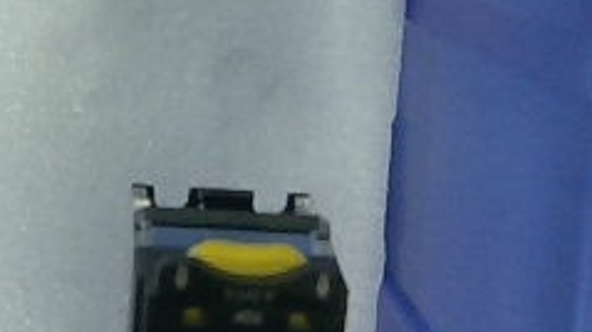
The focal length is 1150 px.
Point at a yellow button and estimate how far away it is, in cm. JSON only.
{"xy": [234, 258], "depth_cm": 15.7}
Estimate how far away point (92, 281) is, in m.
0.301
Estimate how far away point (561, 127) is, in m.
0.206
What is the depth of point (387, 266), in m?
0.302
